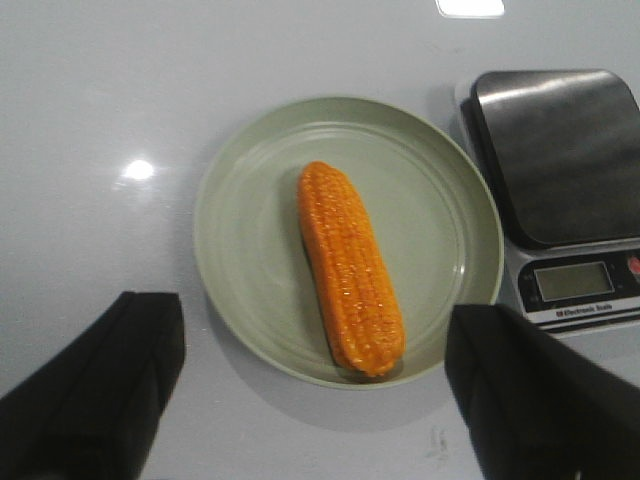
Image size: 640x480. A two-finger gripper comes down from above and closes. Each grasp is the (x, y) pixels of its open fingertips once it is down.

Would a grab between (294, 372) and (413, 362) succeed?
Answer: No

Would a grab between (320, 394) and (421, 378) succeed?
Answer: No

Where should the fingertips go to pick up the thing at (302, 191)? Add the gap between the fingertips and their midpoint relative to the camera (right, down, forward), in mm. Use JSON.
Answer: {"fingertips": [[293, 277], [385, 259]], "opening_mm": 61, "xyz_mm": [13, 32, 306]}

